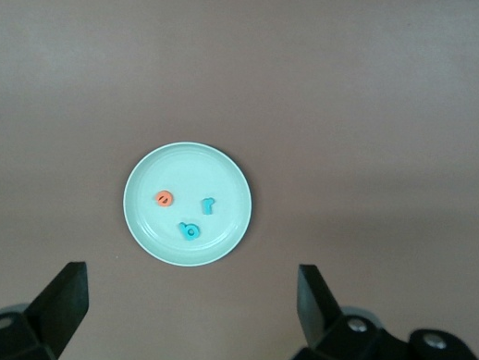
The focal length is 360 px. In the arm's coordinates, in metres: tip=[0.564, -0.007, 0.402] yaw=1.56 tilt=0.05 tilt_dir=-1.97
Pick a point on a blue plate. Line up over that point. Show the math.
Blue plate: pixel (191, 230)
Where the gripper would land: (222, 157)
Gap right in the image ≈ -0.051 m
Gap up in the image ≈ -0.121 m
Image right, in the arm's axes = (cos(yaw), sin(yaw)) = (cos(1.56), sin(1.56)) = (0.011, 1.000)
Image up, in the arm's axes = (-sin(yaw), cos(yaw)) = (-1.000, 0.011)
Move = gap right × image right + gap up × image up = -0.051 × (0.011, 1.000) + (-0.121) × (-1.000, 0.011) = (0.120, -0.052) m
Target = tip + move = (0.564, -0.007) + (0.120, -0.052) = (0.684, -0.059) m
Distance to move = √(0.120² + (-0.052)²) = 0.131 m
Lined up to begin with (within 0.02 m)? 0.131 ≥ 0.02, so no
